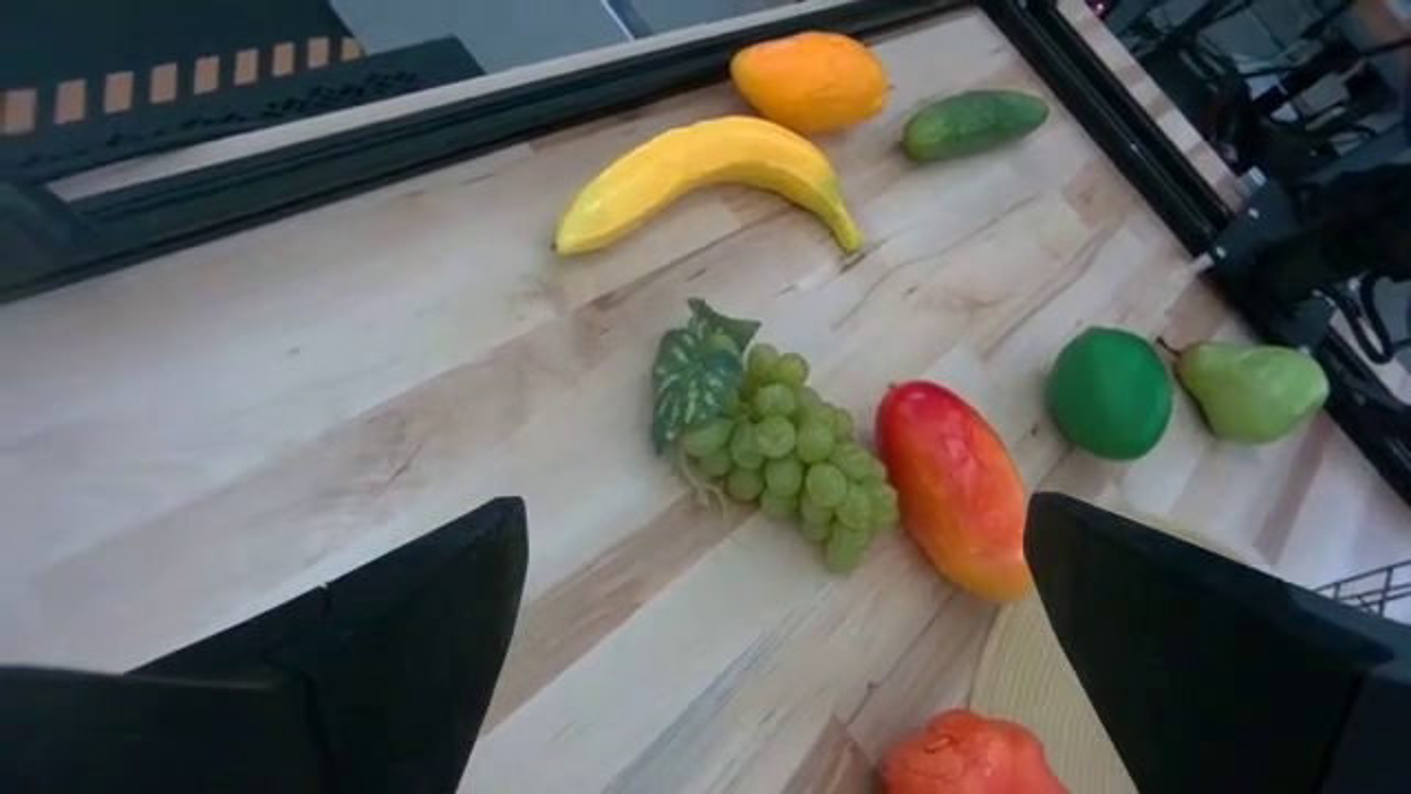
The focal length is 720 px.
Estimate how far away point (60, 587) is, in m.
0.229
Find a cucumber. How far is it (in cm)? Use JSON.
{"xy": [973, 122], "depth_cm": 51.3}
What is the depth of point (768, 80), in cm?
43.2
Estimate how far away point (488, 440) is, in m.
0.307
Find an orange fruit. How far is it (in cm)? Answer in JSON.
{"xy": [810, 80], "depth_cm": 43.6}
